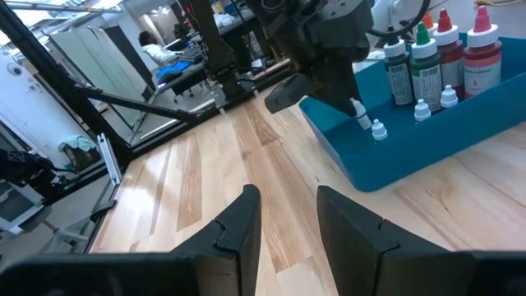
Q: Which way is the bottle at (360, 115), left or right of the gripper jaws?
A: right
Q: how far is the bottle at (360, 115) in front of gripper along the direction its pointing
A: roughly 25.3 cm
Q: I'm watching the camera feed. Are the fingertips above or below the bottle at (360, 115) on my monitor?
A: below
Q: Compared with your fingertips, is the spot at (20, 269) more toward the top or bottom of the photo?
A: bottom
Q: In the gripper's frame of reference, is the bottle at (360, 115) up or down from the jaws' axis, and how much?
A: down: 2.7 cm
